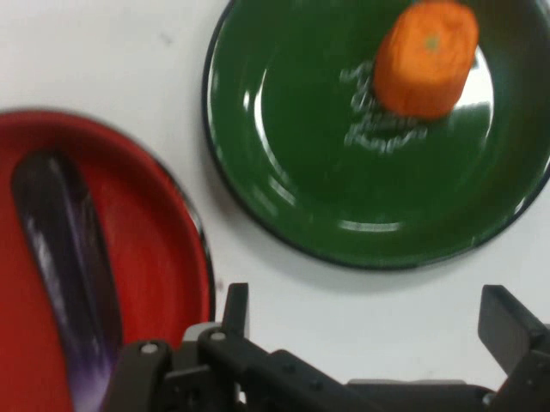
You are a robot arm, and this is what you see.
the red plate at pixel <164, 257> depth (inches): 13
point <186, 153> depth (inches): 14
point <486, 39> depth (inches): 14
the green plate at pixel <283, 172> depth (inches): 13
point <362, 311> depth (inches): 13
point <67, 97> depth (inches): 14
